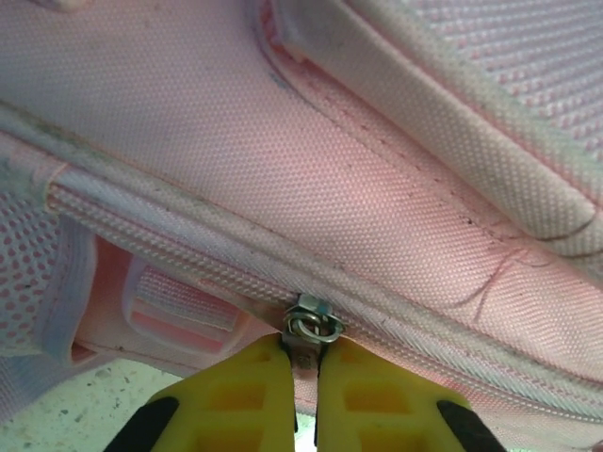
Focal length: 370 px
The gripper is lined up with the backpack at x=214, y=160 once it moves 17 millimeters left and 53 millimeters up.
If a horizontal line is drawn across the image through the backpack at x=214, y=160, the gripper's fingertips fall below it.
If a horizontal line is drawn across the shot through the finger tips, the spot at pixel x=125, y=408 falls below it.
